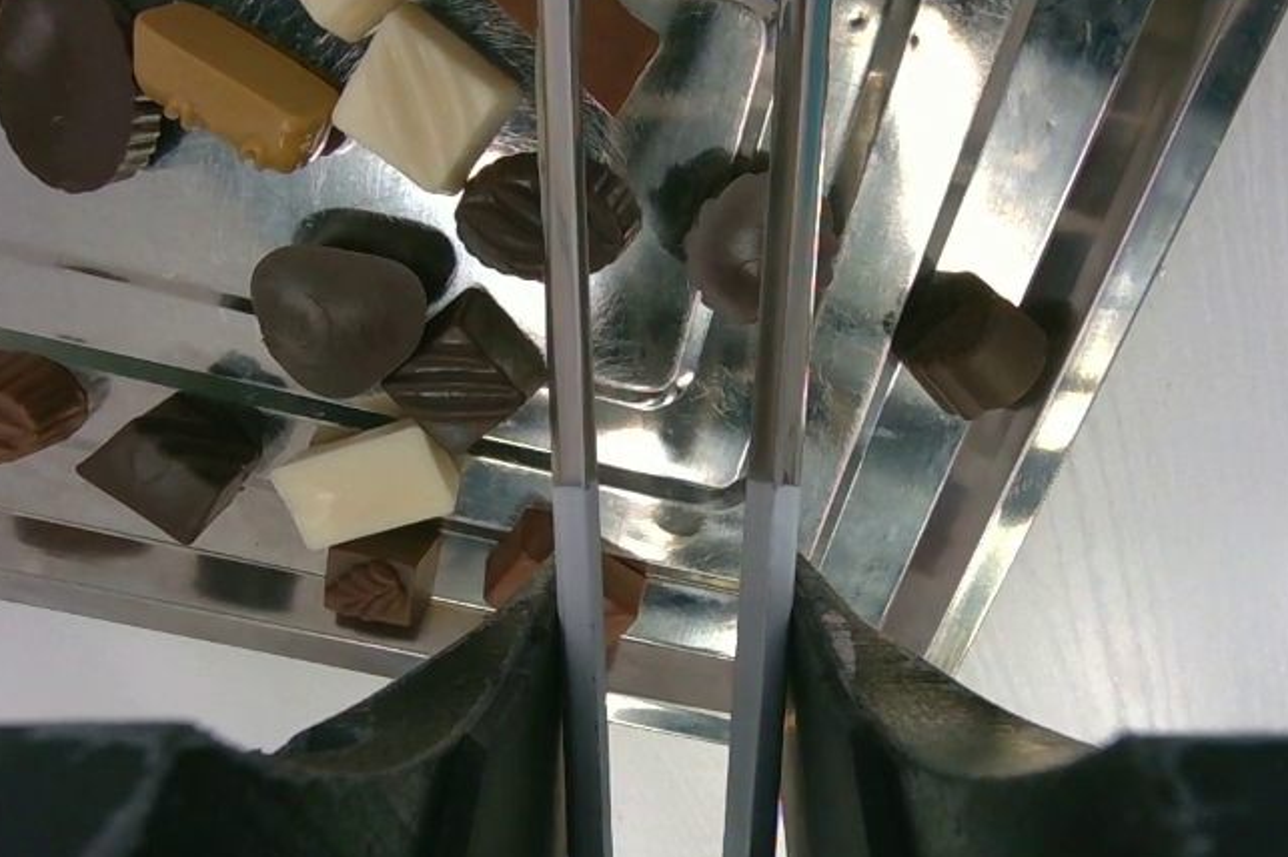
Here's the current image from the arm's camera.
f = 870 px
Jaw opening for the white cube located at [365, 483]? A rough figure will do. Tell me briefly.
Maybe 2 centimetres.
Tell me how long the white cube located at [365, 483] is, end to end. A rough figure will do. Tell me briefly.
4 centimetres or so.
